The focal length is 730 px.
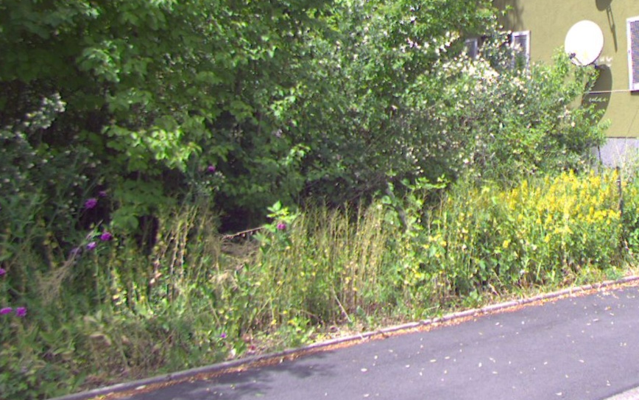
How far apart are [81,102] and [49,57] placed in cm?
48

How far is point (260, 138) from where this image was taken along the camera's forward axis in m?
6.20

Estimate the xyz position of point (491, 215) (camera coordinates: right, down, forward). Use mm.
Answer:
(1579, 142, 6613)

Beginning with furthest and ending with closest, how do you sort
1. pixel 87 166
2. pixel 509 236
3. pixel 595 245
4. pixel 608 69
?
pixel 608 69 → pixel 595 245 → pixel 509 236 → pixel 87 166

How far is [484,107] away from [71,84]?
6.11 meters

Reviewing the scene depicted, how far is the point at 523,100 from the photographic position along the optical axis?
9.98 metres

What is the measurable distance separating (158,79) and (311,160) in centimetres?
156

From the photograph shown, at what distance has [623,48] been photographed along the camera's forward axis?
41.8 ft

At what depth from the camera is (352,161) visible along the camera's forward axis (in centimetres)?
731

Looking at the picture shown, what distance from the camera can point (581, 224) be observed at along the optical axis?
285 inches

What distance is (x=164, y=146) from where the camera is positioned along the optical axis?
5.05m

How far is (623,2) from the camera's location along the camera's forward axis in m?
12.7

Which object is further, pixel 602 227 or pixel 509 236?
pixel 602 227

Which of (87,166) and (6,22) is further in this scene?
(87,166)

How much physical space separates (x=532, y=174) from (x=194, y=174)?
3.93 m

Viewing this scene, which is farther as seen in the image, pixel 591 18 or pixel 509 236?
pixel 591 18

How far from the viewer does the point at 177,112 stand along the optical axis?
6.26 metres

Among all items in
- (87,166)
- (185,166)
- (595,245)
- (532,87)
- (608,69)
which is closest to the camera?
(185,166)

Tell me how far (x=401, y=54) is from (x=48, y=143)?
3.52 meters

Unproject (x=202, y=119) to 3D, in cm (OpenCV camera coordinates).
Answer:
(-97, -65, 629)

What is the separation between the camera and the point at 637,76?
1249 cm

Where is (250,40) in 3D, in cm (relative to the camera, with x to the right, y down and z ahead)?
(-55, -125, 596)

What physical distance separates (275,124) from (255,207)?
0.86 m
